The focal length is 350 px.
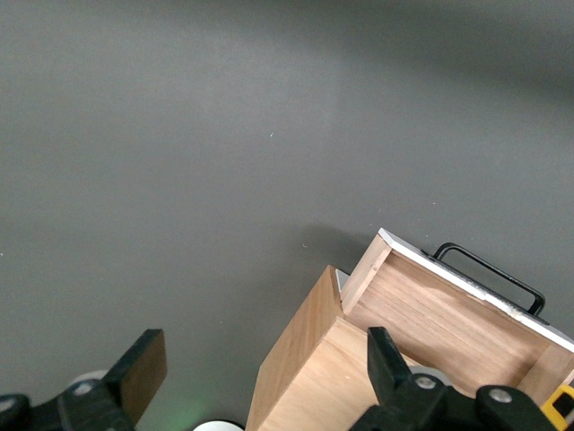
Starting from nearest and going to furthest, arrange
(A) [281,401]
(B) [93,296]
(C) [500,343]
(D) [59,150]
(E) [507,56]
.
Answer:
(A) [281,401], (C) [500,343], (E) [507,56], (D) [59,150], (B) [93,296]

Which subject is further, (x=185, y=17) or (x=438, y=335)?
(x=185, y=17)

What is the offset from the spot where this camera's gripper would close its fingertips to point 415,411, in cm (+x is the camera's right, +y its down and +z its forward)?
(4.4, -1.1, -7.2)

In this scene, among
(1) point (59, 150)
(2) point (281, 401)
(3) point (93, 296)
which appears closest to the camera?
(2) point (281, 401)

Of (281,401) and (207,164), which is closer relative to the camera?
(281,401)

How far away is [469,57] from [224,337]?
2.150 feet

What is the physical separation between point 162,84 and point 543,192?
0.68 m

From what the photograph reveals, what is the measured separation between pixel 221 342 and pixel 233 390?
0.356ft

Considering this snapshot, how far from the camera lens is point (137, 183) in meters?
0.63

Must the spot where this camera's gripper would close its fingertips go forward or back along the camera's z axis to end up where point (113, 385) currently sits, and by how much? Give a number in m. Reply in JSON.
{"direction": "back", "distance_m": 0.050}

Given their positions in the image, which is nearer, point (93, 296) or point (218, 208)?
point (218, 208)

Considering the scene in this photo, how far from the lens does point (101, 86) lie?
0.60 m

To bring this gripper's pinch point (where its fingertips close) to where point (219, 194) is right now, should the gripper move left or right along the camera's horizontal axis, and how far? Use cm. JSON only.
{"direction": "left", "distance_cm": 11.6}

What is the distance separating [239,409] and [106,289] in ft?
1.19

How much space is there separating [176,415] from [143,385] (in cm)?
71.4

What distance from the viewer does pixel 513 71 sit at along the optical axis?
1.816 ft

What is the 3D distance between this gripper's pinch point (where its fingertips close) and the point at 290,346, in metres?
0.43

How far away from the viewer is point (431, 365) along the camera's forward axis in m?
0.52

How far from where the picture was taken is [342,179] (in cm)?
60.5

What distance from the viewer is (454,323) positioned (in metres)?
0.51

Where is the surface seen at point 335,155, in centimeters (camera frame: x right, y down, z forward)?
(7.9, -10.9, 59.7)

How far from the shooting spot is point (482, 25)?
0.54m

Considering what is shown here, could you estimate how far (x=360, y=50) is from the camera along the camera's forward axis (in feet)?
1.84

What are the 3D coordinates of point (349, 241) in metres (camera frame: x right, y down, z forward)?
(0.107, 0.041, 0.626)

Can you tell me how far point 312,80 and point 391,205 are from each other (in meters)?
0.25

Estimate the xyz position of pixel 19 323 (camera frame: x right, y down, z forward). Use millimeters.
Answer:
(-552, 213, 703)

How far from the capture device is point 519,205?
59.5cm
